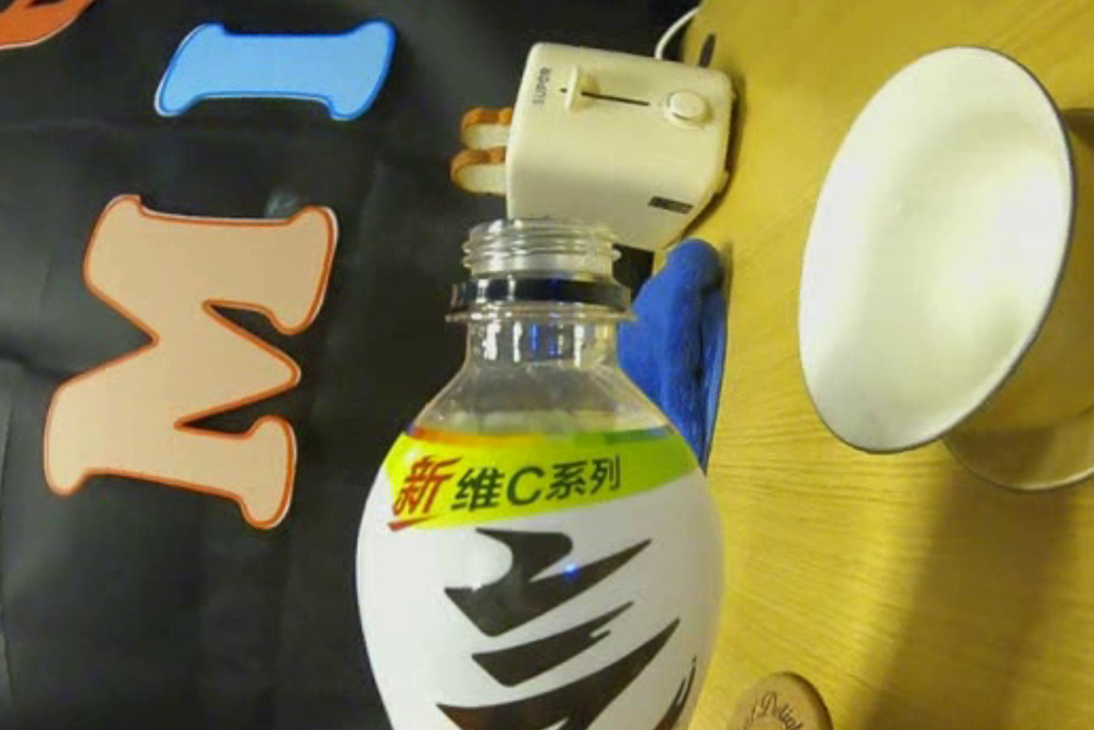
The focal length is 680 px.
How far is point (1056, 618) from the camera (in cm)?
10.7
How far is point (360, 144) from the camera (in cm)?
66.4
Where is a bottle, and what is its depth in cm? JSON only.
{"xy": [540, 540], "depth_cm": 8.2}
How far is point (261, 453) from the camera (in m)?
0.669
